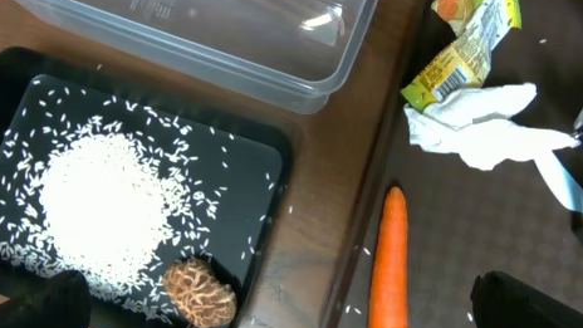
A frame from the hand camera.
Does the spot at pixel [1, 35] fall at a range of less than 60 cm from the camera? Yes
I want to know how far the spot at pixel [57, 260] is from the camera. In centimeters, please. 34.5 cm
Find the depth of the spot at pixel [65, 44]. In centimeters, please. 38.0 cm
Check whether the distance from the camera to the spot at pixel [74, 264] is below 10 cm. No
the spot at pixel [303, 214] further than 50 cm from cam No
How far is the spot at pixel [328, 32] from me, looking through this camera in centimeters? 37.3 cm
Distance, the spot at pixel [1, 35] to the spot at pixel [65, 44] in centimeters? 6.6 cm
